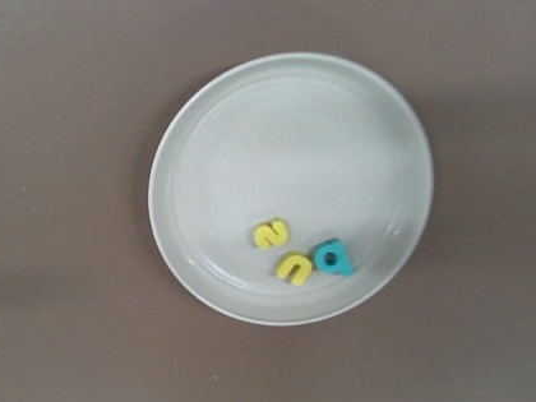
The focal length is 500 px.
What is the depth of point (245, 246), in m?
0.38
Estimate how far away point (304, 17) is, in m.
0.32
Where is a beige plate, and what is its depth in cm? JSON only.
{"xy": [243, 116], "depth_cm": 33.5}
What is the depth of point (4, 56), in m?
0.32
